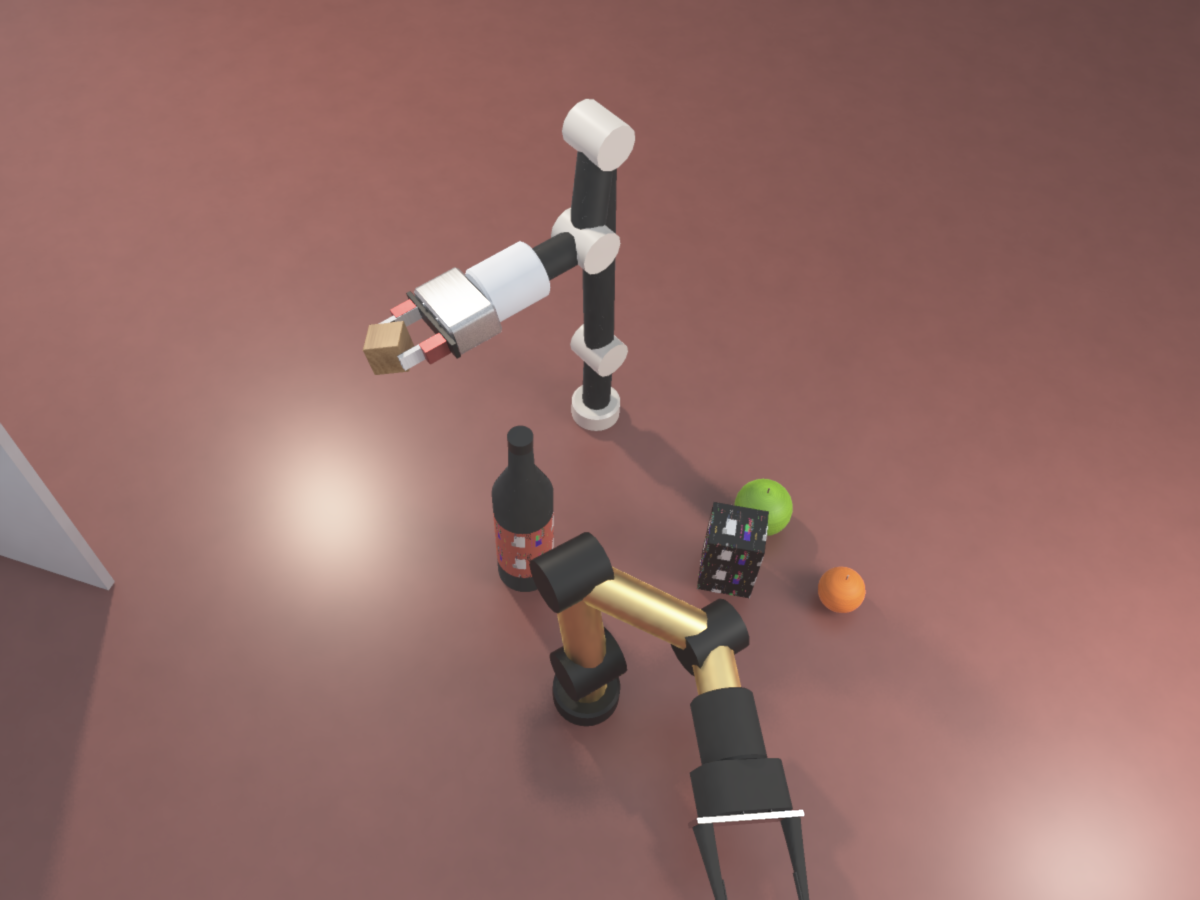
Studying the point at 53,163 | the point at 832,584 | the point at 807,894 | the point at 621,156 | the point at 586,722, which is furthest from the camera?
the point at 53,163

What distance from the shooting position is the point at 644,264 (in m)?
1.748

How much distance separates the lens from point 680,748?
4.090ft

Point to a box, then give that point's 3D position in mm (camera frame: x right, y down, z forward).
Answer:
(733, 549), at (169, 126, 1280)

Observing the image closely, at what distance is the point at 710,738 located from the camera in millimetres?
1076

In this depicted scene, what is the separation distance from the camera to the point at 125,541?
1388 millimetres

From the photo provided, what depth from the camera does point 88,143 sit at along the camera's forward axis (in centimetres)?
188.2

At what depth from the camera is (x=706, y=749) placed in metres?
1.077

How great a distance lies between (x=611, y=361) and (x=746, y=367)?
0.976 ft

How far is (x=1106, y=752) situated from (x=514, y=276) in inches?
36.88

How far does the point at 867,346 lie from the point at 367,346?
88.9cm

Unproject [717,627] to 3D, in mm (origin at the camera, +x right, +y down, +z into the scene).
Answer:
(132, 199, 1134)

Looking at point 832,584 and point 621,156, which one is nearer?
point 621,156

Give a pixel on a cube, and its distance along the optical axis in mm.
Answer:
[387,347], 1091 mm

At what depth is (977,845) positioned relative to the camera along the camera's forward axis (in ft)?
3.909

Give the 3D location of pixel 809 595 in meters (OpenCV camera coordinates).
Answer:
(0.286, 0.199, 1.379)

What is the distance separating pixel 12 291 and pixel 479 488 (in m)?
0.869

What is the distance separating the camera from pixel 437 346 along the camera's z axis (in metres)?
1.095

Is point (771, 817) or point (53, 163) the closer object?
point (771, 817)
